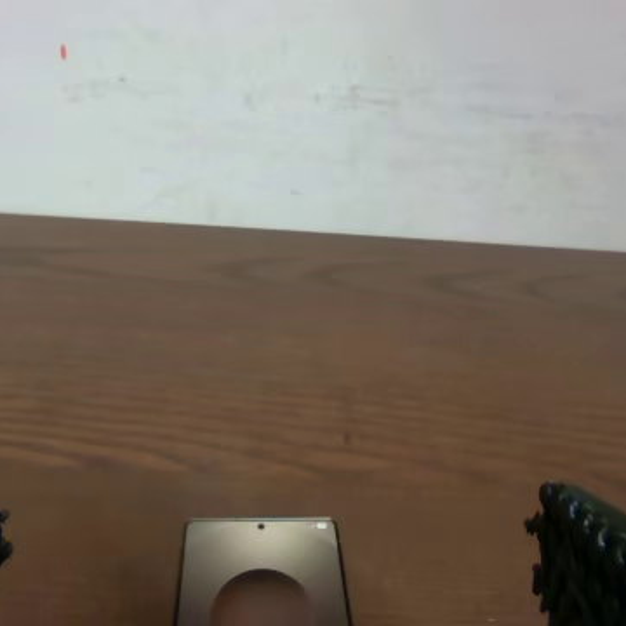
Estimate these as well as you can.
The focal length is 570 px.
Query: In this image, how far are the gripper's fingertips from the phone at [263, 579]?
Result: About 193 millimeters.
